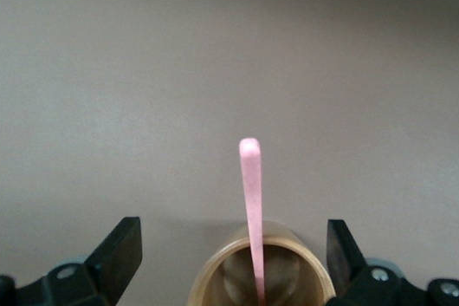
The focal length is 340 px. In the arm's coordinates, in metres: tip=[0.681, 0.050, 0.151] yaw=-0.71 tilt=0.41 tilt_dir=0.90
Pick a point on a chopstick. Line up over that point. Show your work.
Chopstick: at (252, 200)
Where the gripper would land: (250, 217)
Error right in the image ≈ 0.009 m
Error up in the image ≈ 0.013 m
Image right, in the arm's axes = (cos(yaw), sin(yaw)) = (cos(-0.71), sin(-0.71)) = (0.758, -0.652)
Image up, in the arm's axes = (-sin(yaw), cos(yaw)) = (0.652, 0.758)
Move = error right × image right + error up × image up = 0.009 × (0.758, -0.652) + 0.013 × (0.652, 0.758) = (0.015, 0.004) m
Target = tip + move = (0.681, 0.050) + (0.015, 0.004) = (0.696, 0.054) m
Distance to move = √(0.015² + 0.004²) = 0.016 m
Lined up before moving (within 0.02 m)? 0.016 < 0.02, so yes
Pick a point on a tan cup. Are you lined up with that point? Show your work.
Tan cup: at (290, 280)
Where the gripper would land: (250, 217)
Error right in the image ≈ 0.036 m
Error up in the image ≈ -0.052 m
Image right, in the arm's axes = (cos(yaw), sin(yaw)) = (cos(-0.71), sin(-0.71)) = (0.758, -0.652)
Image up, in the arm's axes = (-sin(yaw), cos(yaw)) = (0.652, 0.758)
Move = error right × image right + error up × image up = 0.036 × (0.758, -0.652) + (-0.052) × (0.652, 0.758) = (-0.007, -0.063) m
Target = tip + move = (0.681, 0.050) + (-0.007, -0.063) = (0.674, -0.013) m
Distance to move = √((-0.007)² + (-0.063)²) = 0.063 m
Lined up (within 0.02 m)? 0.063 ≥ 0.02, so no
